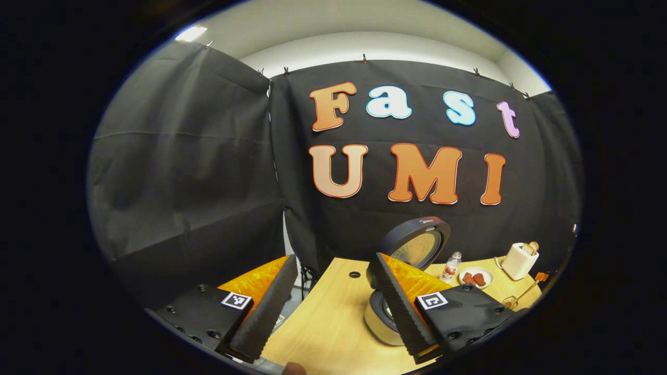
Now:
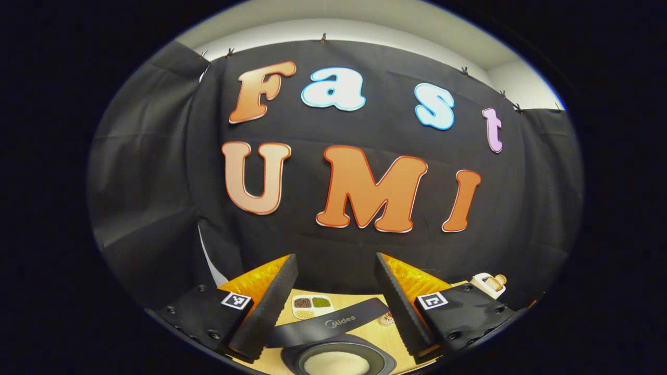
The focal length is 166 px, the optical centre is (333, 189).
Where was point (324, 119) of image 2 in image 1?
[386, 125]
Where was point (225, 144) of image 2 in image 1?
[312, 147]
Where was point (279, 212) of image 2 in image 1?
[359, 194]
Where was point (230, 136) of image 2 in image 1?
[314, 140]
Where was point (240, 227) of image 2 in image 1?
[324, 211]
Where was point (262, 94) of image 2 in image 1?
[336, 108]
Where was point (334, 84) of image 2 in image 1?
[387, 99]
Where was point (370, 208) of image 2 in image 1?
[426, 185]
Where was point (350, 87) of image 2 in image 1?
[399, 101]
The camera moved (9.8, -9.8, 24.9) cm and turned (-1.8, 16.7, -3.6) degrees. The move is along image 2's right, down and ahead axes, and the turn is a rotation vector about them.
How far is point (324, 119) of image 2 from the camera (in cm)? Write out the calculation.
In image 1: (386, 125)
Lens distortion: too large to triangulate
Estimated depth ≈ 53.9 cm
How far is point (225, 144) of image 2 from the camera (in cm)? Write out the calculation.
In image 1: (312, 147)
Lens distortion: too large to triangulate
Estimated depth ≈ 58.1 cm
